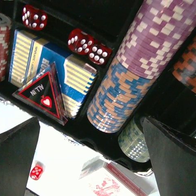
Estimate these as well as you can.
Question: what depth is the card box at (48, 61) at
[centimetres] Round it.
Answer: Looks like 17 cm.

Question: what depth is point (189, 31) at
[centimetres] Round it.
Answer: Looks like 12 cm.

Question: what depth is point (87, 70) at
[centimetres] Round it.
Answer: Looks like 16 cm.

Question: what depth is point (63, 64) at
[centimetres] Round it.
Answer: Looks like 17 cm.

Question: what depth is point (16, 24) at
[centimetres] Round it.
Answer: Looks like 17 cm.

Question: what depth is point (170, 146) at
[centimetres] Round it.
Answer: Looks like 10 cm.

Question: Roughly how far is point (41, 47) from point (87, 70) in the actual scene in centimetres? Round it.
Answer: Roughly 5 cm in a straight line.

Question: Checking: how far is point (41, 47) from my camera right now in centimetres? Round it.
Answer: Approximately 17 cm.

